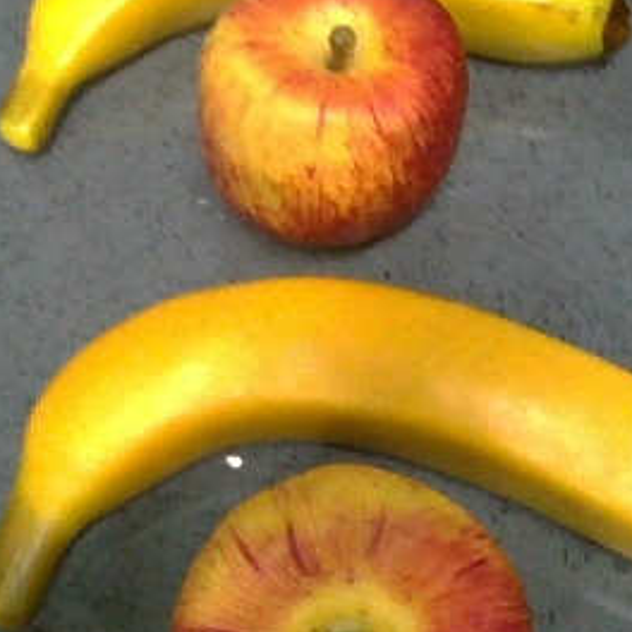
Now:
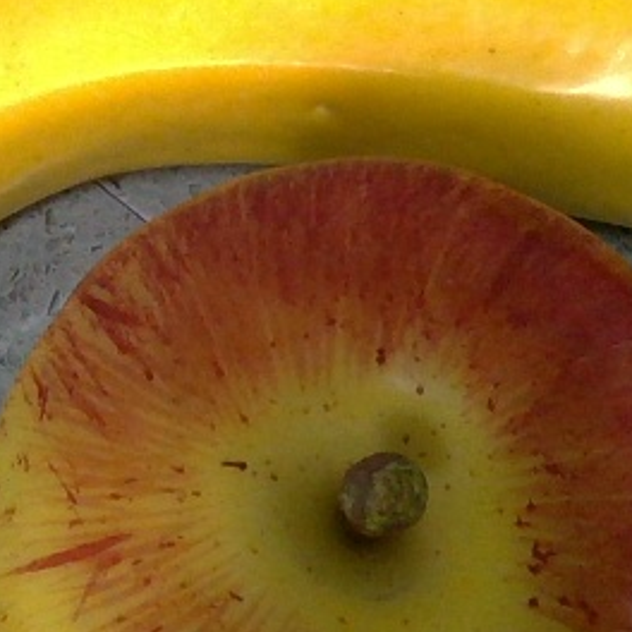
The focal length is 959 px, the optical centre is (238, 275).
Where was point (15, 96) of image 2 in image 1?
out of view
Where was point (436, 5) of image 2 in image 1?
out of view
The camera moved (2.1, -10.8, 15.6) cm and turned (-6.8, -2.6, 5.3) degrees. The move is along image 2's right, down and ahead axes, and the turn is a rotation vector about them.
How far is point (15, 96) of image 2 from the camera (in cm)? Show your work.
Same point in image 1: out of view, so can't triangulate
Estimated depth ≈ 13.6 cm
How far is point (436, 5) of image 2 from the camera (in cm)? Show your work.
Same point in image 1: out of view, so can't triangulate
Estimated depth ≈ 12.0 cm
